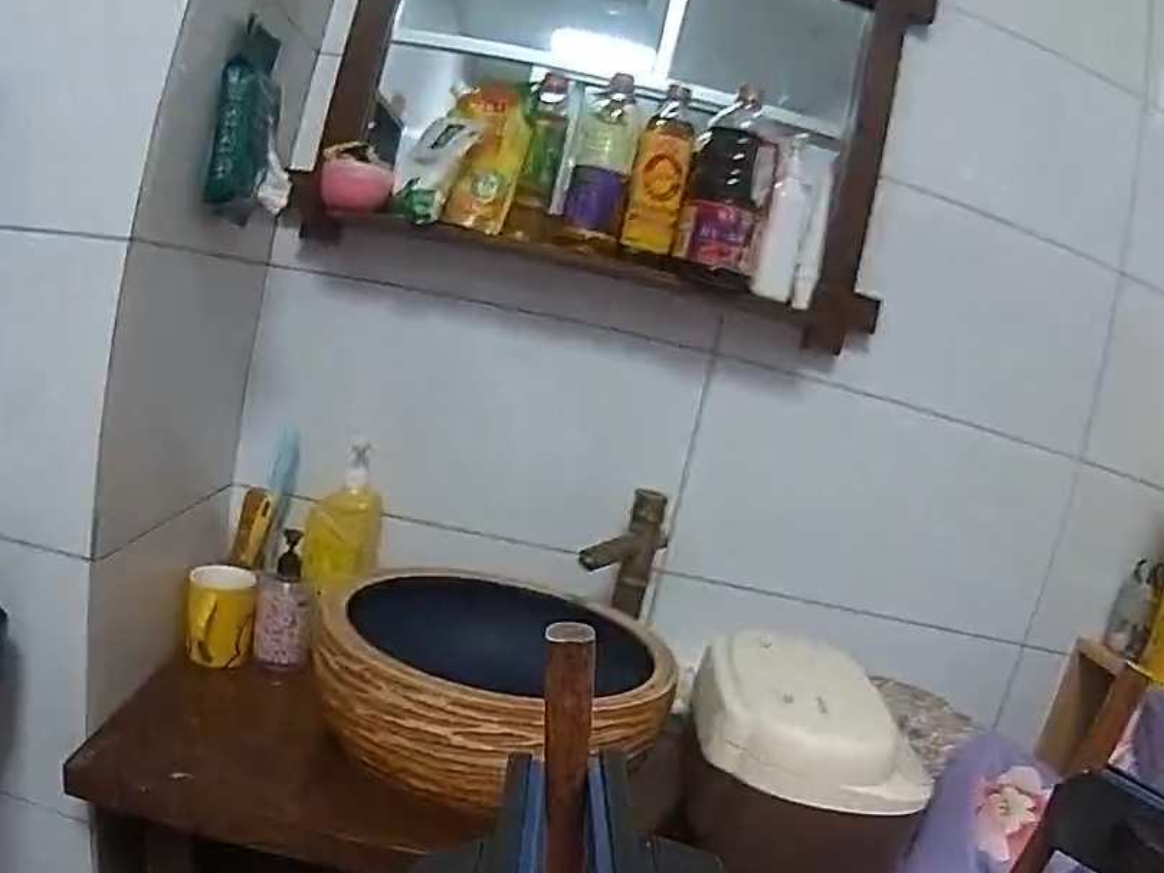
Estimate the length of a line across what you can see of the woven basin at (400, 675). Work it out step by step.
True span ≈ 34.0 cm
Opposite edges: (313, 661), (661, 727)
Span in the image = √((661 − 313)² + (727 − 661)²) = 354 px
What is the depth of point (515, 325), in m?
1.09
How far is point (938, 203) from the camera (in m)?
1.06
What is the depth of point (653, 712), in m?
0.83
